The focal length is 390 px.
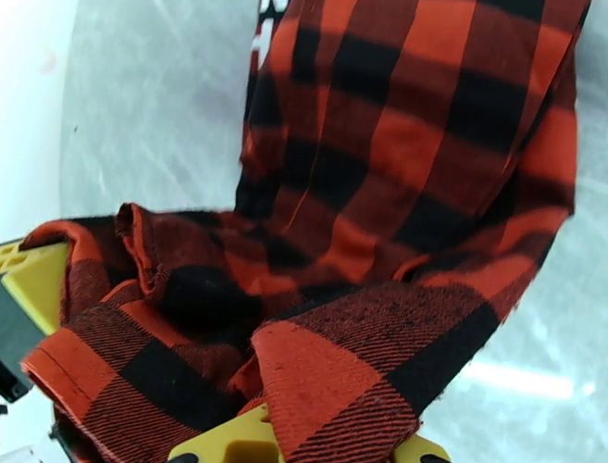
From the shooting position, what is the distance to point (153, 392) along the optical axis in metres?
0.109

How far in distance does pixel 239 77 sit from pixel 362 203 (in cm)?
15.3

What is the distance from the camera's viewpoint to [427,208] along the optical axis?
214 millimetres

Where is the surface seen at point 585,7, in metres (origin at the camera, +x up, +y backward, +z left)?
(0.115, -0.134, -0.148)

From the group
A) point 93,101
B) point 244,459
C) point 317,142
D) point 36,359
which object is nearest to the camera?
point 244,459

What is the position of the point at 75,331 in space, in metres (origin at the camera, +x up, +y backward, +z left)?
(-0.034, -0.109, 0.076)

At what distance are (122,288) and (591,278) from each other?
0.785 ft

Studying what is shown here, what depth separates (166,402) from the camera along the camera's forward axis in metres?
0.109

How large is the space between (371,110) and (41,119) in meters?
0.567

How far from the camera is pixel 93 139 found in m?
0.450

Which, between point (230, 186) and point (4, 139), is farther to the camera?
point (4, 139)

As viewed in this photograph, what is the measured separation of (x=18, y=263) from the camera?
0.126m

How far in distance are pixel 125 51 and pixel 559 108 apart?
444mm

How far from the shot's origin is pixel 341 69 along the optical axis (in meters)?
0.220

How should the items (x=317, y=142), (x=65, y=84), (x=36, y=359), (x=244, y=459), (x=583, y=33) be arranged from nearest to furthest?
(x=244, y=459) → (x=36, y=359) → (x=583, y=33) → (x=317, y=142) → (x=65, y=84)

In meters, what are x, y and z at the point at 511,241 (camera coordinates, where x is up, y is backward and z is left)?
(-0.006, -0.172, -0.102)

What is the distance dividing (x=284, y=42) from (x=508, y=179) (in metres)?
0.162

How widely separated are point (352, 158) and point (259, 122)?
0.070 m

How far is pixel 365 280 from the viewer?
230 millimetres

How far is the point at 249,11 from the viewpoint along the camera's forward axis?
11.23 inches

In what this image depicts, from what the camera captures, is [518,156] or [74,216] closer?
[518,156]

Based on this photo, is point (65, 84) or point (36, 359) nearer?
point (36, 359)

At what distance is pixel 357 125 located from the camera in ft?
0.747
